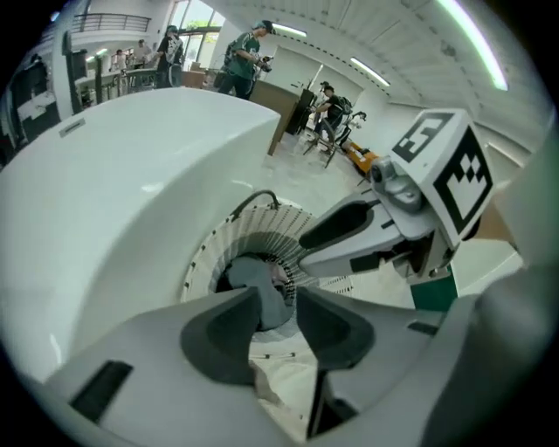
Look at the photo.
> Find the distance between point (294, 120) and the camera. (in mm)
about 2473 millimeters
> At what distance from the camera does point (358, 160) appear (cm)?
about 295.5 centimeters
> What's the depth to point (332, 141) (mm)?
about 1679 millimeters
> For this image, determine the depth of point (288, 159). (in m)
about 1.710 meters
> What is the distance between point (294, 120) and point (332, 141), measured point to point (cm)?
about 139.5 centimeters
